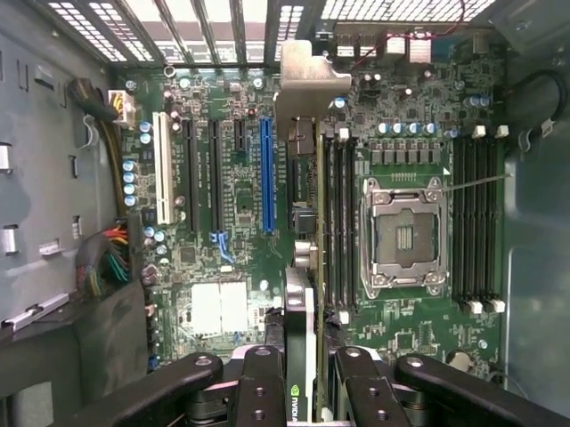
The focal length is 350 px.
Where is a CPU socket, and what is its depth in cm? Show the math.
Location: (403, 230)
Edge pixels: (402, 189), (403, 287)
Apparent span = √((403 − 402)² + (287 − 189)²) = 98 px
Physical span ≈ 8.4 cm
Distance = focal length × physical span / apparent span = 350 × 8.4 / 98 = 30.0 cm
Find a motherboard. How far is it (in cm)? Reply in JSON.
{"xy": [224, 202], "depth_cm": 28.7}
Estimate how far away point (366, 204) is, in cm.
29.3
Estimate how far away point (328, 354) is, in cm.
11.6
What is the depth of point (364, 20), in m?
0.251
